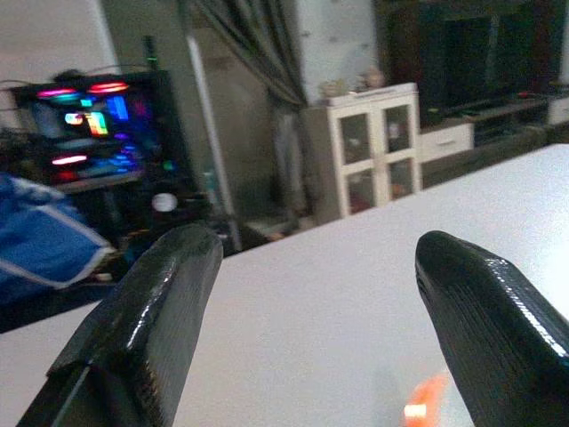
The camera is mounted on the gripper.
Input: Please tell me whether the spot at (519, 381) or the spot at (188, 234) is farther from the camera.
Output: spot at (188, 234)
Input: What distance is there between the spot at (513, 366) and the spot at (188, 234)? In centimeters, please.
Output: 7.2
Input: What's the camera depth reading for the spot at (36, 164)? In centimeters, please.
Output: 98.5
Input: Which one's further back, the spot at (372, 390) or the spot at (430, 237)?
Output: spot at (372, 390)
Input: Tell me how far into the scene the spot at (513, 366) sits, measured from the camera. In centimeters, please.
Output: 6.2
